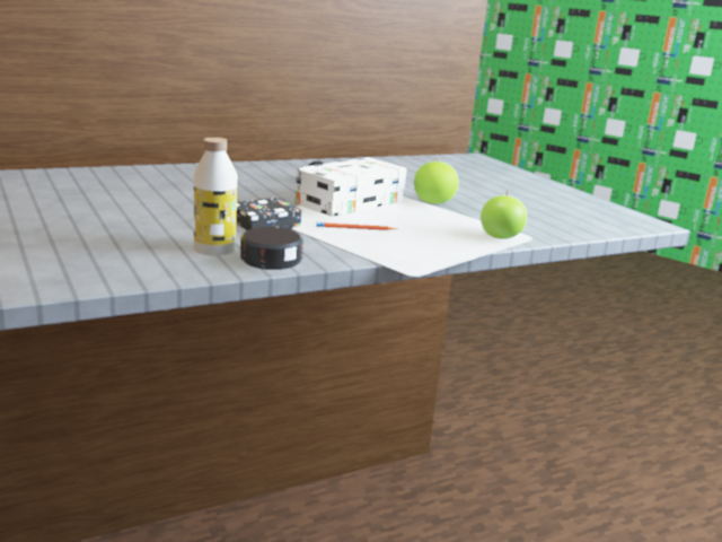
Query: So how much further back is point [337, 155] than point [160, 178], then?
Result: 35 centimetres
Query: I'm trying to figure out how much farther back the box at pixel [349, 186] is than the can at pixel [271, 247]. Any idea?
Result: 26 centimetres
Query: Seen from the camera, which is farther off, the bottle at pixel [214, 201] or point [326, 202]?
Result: point [326, 202]
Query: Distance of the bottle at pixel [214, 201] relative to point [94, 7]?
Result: 63 centimetres
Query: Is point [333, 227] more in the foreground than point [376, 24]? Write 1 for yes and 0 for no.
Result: 1
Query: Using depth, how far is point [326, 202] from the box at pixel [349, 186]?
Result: 5 centimetres
